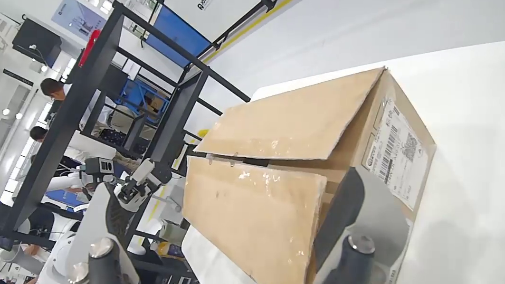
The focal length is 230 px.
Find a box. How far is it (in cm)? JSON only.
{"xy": [262, 214], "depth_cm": 24.7}
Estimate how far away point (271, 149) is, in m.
0.267
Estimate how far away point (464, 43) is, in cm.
89.6
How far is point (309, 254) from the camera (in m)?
0.188
